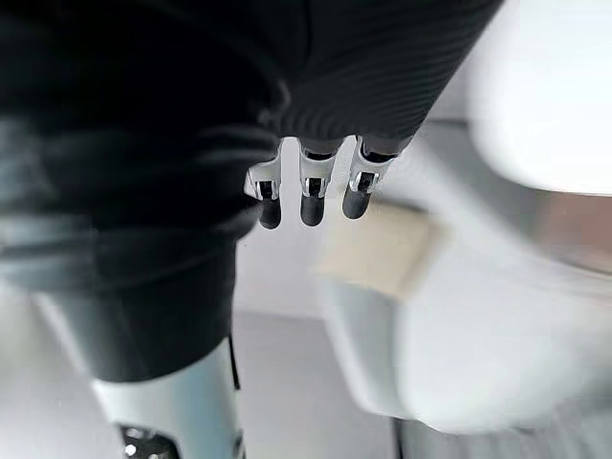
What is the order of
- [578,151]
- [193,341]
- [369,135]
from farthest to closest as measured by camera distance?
[578,151], [369,135], [193,341]

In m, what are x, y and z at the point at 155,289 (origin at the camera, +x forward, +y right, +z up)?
(0.053, -0.026, -0.009)

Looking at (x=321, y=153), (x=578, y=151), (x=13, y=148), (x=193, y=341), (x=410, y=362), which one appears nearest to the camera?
(x=13, y=148)

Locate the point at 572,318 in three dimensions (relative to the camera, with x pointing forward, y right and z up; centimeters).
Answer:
(42.8, 41.1, -11.6)

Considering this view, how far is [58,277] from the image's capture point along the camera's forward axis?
0.044 m

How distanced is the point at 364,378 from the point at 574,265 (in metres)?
0.645

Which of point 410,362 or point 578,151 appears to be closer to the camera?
point 578,151

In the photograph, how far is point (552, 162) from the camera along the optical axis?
0.945 feet

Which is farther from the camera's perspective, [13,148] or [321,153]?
[321,153]

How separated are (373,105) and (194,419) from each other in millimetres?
88

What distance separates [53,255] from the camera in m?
0.044

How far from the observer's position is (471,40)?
2.49 inches

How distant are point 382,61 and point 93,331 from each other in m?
0.076

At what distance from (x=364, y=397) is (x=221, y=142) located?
94.9 centimetres

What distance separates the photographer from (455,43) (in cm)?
6.0

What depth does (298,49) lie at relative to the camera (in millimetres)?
56

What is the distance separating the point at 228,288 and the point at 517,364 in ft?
2.085

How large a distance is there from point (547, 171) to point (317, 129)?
1.061 feet

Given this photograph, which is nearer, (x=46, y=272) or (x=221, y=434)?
(x=46, y=272)

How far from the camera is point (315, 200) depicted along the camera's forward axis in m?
0.165

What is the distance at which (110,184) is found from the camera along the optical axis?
45 mm

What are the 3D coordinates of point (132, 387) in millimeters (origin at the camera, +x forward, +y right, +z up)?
(58, -33, -29)

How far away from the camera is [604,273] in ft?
1.158
